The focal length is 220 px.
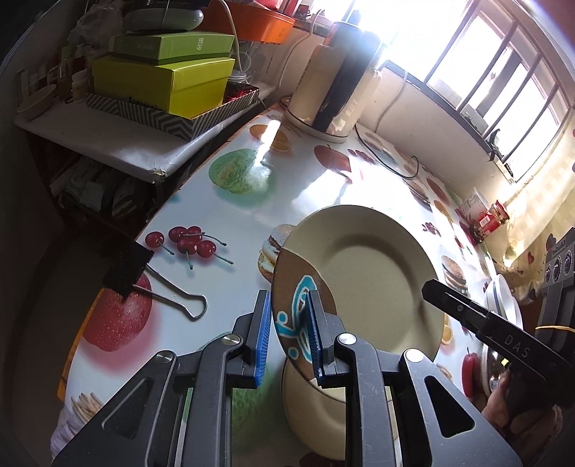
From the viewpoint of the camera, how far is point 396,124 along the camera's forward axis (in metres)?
0.525

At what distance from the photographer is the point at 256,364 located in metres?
0.070

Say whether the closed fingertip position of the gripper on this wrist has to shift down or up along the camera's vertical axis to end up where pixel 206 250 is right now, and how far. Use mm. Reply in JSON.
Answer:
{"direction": "up", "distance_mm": 26}

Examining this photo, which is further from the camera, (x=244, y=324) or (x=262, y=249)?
(x=262, y=249)

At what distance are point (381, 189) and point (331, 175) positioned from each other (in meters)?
0.106

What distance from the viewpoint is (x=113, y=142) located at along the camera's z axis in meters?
0.224

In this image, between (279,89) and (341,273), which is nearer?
(341,273)

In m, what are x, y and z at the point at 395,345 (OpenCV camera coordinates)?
(0.081, 0.078, 0.137)

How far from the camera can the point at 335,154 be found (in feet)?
1.221

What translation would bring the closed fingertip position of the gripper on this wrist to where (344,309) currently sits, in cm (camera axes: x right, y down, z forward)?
(3.9, 1.0, 0.6)

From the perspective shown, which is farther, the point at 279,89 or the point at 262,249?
the point at 279,89

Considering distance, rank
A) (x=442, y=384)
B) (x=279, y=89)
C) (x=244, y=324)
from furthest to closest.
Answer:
(x=279, y=89) > (x=244, y=324) > (x=442, y=384)

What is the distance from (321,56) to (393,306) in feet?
1.287

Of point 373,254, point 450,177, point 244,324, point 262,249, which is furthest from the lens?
point 450,177

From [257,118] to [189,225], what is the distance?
0.270m

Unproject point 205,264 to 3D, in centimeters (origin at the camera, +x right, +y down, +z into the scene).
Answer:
(-7.2, 2.0, 18.7)

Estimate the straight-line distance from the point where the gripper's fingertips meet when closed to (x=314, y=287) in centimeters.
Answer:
1.9

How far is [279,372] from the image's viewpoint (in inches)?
6.18

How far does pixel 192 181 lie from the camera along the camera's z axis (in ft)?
0.755

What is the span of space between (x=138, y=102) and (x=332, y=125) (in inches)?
13.53

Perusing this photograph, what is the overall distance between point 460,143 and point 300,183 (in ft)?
1.998

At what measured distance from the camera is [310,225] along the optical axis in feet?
0.488

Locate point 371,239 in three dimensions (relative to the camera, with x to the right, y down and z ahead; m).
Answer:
(0.067, -0.001, 0.164)

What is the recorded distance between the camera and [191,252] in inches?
7.38

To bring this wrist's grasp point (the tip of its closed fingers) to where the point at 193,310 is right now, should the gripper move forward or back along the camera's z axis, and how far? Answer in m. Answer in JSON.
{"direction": "forward", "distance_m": 0.031}

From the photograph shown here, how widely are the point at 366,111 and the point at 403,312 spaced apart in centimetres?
58.9

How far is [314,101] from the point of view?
0.337 m
